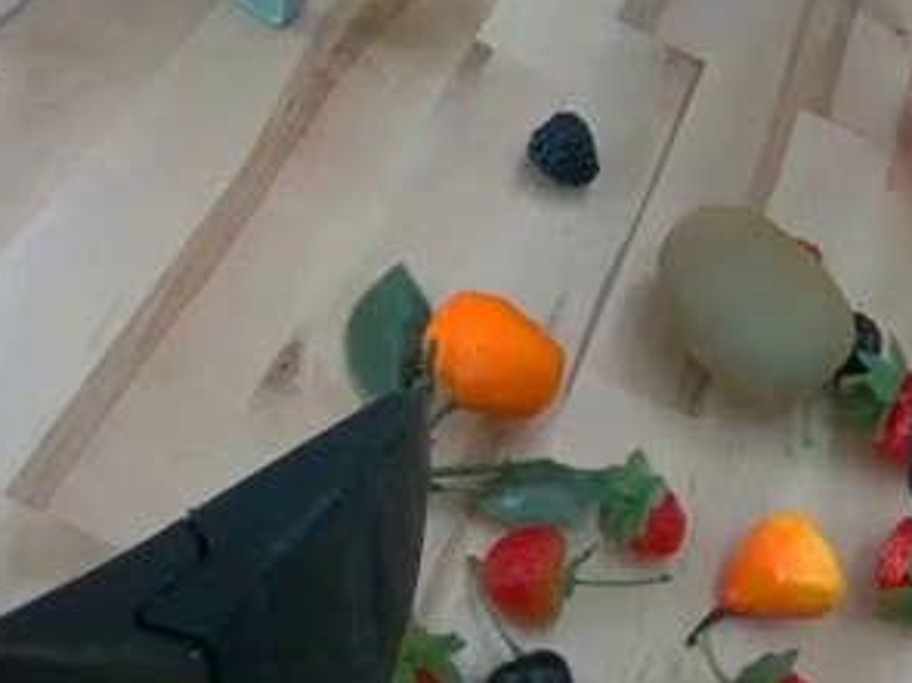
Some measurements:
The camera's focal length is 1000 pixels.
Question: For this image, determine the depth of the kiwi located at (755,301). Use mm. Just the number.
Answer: 319

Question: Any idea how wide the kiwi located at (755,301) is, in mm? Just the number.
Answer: 72

